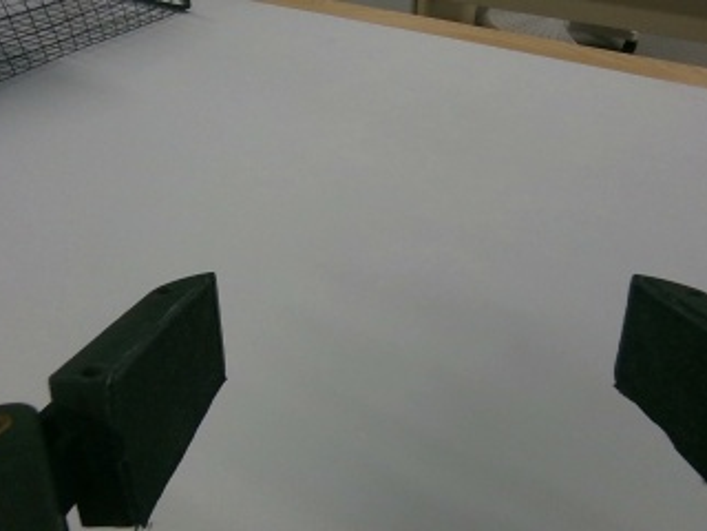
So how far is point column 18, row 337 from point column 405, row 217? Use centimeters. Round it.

17

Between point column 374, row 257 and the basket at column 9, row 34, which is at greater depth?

basket at column 9, row 34

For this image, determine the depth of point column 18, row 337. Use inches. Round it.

8

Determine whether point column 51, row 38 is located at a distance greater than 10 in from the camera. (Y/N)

Y.

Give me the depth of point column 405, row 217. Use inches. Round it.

10

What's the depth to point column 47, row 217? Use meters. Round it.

0.25

